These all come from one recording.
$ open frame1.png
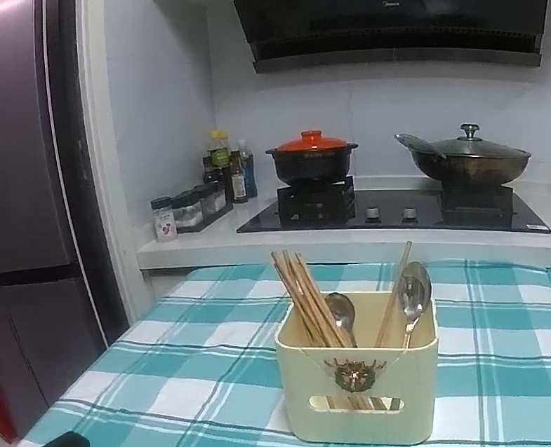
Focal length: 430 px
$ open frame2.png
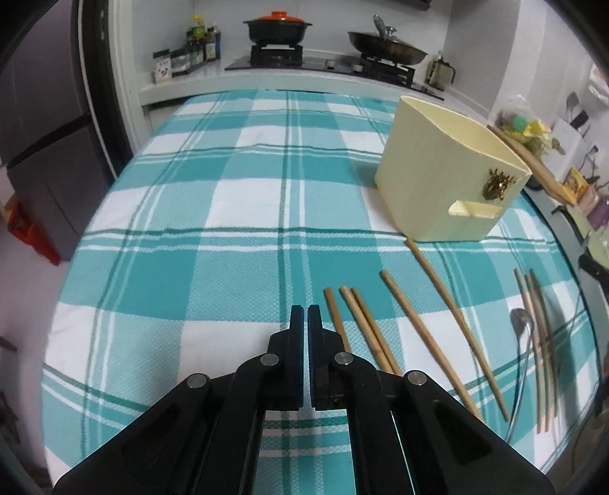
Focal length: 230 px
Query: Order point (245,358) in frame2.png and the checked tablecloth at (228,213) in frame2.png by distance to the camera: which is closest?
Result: The nearer one is point (245,358) in frame2.png.
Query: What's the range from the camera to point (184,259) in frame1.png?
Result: Its depth is about 103.3 centimetres.
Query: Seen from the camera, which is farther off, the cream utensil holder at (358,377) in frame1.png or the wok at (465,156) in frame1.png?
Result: That's the wok.
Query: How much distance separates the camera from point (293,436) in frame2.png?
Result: 12.4 centimetres.
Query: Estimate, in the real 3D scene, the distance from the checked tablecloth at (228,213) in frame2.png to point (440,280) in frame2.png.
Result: Around 23.0 centimetres, point to point.
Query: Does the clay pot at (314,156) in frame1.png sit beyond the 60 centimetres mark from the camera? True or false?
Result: true
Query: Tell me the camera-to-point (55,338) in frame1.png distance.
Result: Point (55,338) in frame1.png sits about 120.5 centimetres away.
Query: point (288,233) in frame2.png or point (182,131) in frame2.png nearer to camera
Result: Should be point (288,233) in frame2.png.
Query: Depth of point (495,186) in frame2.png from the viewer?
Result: Approximately 17.0 centimetres.
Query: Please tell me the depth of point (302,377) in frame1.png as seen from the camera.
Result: Looks like 40.3 centimetres.
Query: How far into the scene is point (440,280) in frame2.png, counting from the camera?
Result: It's about 20.7 centimetres away.
